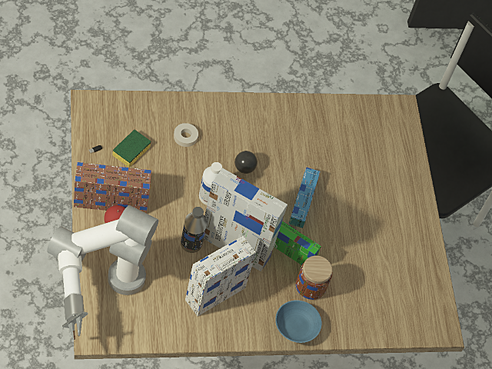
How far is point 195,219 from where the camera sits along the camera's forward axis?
3.336 meters

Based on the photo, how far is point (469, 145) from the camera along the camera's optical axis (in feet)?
14.456

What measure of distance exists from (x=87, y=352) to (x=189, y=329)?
11.05 inches

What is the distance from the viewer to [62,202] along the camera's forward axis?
15.024 feet

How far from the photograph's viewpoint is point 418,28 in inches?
207.87

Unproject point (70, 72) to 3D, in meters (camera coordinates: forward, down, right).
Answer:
(4.900, -0.442, -0.695)

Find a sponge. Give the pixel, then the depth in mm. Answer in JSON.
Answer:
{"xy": [131, 147], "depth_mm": 3579}

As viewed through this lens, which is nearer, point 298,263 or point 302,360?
point 298,263

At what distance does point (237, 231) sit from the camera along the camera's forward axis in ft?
11.030

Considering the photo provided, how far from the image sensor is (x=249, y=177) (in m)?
3.619

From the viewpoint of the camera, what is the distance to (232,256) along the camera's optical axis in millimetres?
3233

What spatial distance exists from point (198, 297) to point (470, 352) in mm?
1558

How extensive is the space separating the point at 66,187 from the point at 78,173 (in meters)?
1.252

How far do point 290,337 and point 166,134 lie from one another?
732 mm

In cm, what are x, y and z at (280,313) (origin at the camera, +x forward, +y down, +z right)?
(337.0, 35.0, 9.3)

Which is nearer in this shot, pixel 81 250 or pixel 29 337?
pixel 81 250

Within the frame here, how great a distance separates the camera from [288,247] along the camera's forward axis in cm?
346.0

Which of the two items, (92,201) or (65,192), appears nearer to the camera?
(92,201)
